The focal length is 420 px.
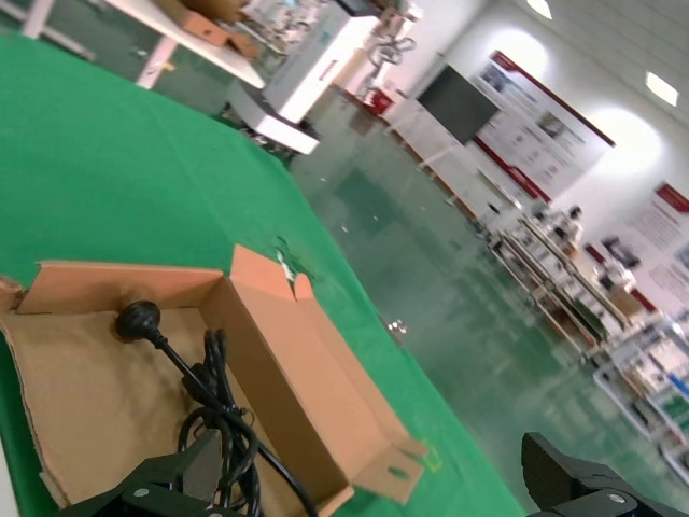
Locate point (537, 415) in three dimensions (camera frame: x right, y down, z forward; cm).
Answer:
(158.1, 127.4, 346.8)

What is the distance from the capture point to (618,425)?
485.9 cm

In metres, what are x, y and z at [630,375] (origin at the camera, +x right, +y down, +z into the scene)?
(3.767, 1.514, 5.544)

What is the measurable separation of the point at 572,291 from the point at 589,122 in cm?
241.0

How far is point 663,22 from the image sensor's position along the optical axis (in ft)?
15.973

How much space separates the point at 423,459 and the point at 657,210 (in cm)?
663.5

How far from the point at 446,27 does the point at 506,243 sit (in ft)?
11.759

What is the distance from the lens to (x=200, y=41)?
1.185 metres

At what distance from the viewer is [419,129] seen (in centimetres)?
673.5

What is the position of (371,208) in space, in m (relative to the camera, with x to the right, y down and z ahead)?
(0.254, -0.535, 4.278)

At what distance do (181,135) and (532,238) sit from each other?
621.0cm

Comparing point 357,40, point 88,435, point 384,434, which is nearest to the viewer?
point 88,435

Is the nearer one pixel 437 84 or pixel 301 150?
pixel 301 150

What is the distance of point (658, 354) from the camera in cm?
542.7

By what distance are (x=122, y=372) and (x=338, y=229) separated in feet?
9.823

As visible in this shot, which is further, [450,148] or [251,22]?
[450,148]

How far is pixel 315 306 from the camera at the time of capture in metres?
0.631

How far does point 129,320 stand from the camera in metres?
0.345

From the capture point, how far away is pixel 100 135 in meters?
0.546

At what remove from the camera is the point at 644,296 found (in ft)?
18.559

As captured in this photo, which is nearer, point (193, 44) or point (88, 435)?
point (88, 435)

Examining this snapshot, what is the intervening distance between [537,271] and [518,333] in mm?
1651

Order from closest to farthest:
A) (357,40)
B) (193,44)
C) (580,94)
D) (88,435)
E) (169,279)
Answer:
1. (88,435)
2. (169,279)
3. (193,44)
4. (357,40)
5. (580,94)
